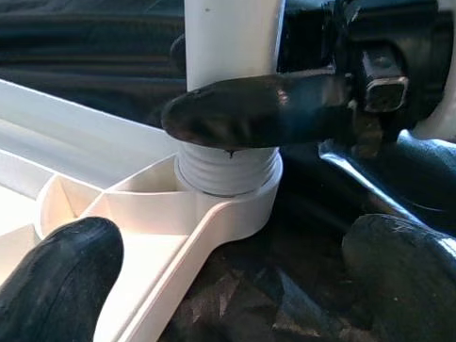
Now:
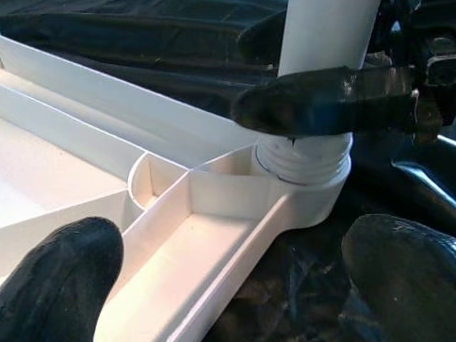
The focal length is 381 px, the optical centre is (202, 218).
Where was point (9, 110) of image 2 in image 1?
out of view
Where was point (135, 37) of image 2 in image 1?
[50, 36]
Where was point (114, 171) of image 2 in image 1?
[28, 192]
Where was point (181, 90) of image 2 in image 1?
[102, 92]
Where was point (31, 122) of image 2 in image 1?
out of view
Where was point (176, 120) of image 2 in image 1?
[93, 128]
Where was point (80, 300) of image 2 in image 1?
on the gripper
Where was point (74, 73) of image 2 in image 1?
out of view
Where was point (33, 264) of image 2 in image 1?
on the gripper
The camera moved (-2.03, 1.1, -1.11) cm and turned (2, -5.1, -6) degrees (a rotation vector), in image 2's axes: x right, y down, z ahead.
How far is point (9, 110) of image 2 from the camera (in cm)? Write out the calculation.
Same point in image 1: out of view, so can't triangulate
Estimated depth ≈ 24.2 cm
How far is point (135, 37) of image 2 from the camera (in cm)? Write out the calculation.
Same point in image 1: (50, 36)
Lens distortion: small
Corrected for the turn = (50, 36) rotated by (-2, 5.1, 6) degrees = (108, 44)
Disparity in x = 108 - 135 = -27 px
Pixels from centre = 108 - 202 = -94 px
Depth = (focal length × move right - pixels from centre × move ahead) / disparity = (381 × (-2.03) - (-94) × (-1.11)) / (-27) = (-773.43 - 104.34) / (-27) = -877.77 / (-27) = 32.5 cm
